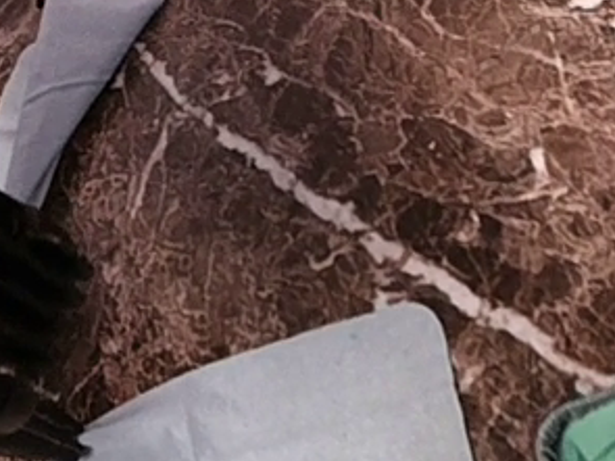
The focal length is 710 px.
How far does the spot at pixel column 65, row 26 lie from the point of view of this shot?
0.265 metres
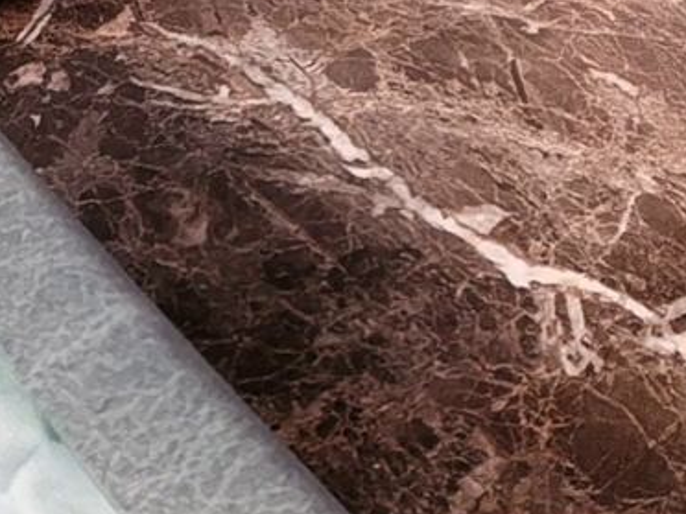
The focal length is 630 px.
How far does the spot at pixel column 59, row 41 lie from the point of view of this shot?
0.200 metres
